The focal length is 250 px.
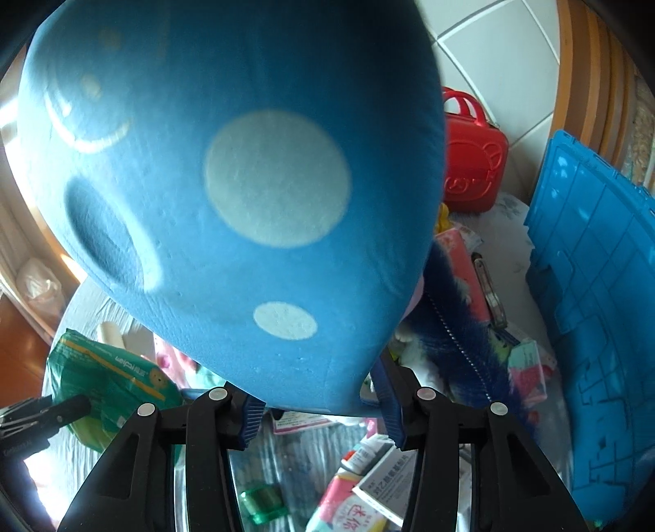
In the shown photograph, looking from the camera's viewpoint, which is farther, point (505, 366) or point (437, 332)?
point (505, 366)

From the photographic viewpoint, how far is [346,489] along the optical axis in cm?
18.9

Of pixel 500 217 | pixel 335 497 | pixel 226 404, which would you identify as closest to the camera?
pixel 226 404

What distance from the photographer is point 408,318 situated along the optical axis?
0.23 meters

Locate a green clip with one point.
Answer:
(262, 499)

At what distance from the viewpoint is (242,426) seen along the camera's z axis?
6.8cm

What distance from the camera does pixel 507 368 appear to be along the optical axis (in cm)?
24.6

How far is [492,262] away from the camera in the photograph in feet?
1.43

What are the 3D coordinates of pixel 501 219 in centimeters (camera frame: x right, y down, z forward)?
(47.3, -16.1, 53.4)

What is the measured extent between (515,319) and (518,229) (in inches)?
12.31

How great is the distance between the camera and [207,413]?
2.58 inches

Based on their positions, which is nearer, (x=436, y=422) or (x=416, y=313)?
(x=436, y=422)

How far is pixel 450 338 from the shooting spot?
220 millimetres

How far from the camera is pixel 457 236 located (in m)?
0.27

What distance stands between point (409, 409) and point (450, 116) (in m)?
0.56

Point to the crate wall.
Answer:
(593, 327)

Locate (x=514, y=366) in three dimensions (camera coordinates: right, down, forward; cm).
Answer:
(24.1, 10.9, 23.6)

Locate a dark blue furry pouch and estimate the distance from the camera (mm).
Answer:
(458, 327), 217 mm

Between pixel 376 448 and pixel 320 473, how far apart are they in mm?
76

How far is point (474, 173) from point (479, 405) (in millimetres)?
469
